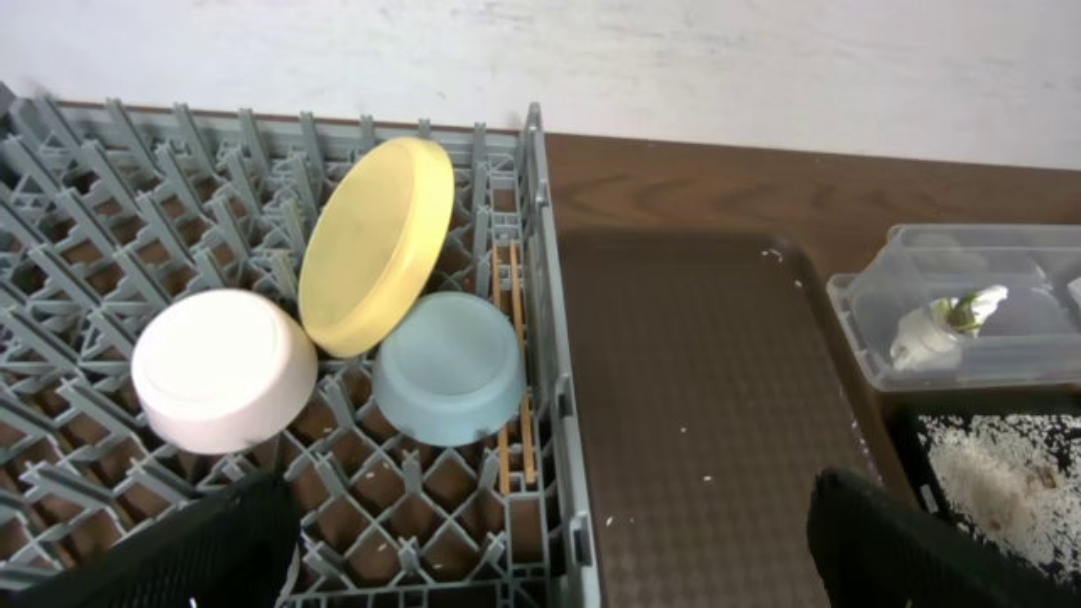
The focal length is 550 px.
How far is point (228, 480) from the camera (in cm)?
40.1
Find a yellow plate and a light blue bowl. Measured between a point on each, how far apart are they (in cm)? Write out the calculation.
Yellow plate: at (384, 220), depth ≈ 39.7 cm
Light blue bowl: at (448, 377), depth ≈ 37.9 cm
Gap across the image ≈ 12.2 cm
Depth gap = 39.7 - 37.9 = 1.8 cm
Distance = sqrt(gap across the image^2 + depth gap^2) = sqrt(12.2^2 + 1.8^2) = 12.3 cm
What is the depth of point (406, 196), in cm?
38.0
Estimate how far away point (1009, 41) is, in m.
0.618
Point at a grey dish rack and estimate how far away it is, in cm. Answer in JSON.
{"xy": [399, 495], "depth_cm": 41.7}
